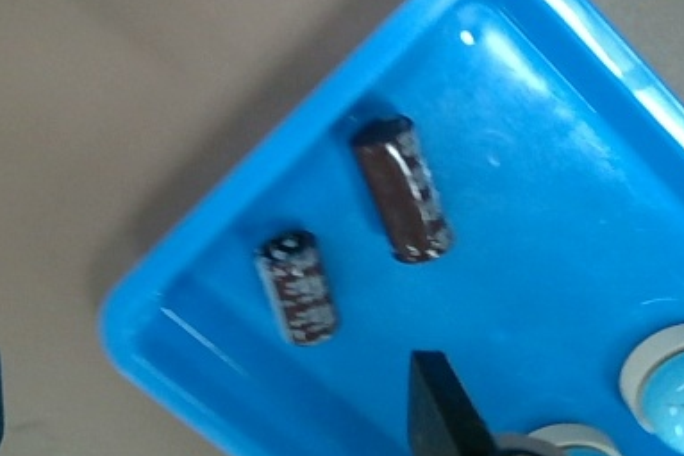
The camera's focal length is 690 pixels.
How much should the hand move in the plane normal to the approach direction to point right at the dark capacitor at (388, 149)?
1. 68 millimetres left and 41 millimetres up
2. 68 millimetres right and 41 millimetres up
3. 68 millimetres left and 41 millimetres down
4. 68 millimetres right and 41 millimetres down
2
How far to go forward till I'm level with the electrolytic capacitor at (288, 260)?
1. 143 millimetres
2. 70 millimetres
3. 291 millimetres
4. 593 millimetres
1
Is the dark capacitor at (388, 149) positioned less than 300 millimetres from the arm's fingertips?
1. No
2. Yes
2
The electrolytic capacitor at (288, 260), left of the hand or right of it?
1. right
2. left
1
